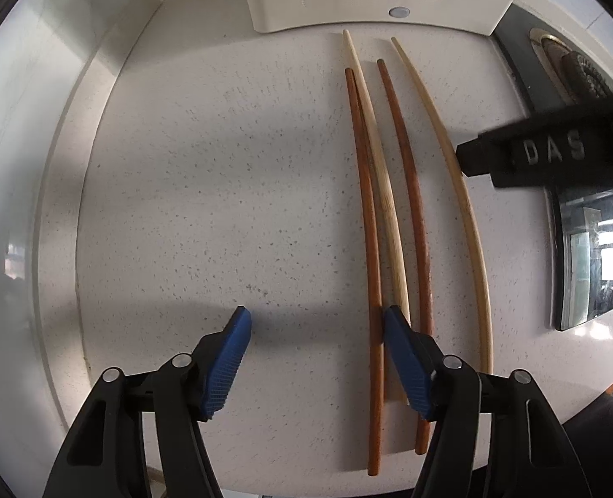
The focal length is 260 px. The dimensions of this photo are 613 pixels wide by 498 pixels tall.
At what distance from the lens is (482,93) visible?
0.129 metres

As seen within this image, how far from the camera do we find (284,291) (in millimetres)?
125

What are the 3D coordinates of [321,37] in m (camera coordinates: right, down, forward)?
(0.009, -0.149, 0.137)

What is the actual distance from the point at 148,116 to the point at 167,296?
124mm

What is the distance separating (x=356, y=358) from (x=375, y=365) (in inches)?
0.42

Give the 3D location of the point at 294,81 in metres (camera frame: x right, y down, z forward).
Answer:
(-0.008, -0.102, 0.135)

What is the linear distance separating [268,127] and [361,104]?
5.5 cm

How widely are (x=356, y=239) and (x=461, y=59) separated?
0.170 meters

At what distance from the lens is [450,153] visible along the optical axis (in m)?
0.121

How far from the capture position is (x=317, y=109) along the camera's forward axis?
0.132 metres

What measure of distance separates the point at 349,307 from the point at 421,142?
0.100 meters

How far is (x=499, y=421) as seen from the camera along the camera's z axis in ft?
0.165

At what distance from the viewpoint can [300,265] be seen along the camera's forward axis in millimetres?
126

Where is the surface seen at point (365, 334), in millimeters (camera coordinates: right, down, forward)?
(29, 42, 121)

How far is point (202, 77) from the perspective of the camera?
13.9cm

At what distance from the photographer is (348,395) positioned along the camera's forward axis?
0.119 meters

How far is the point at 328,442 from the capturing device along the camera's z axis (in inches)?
4.60

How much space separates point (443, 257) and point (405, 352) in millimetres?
61
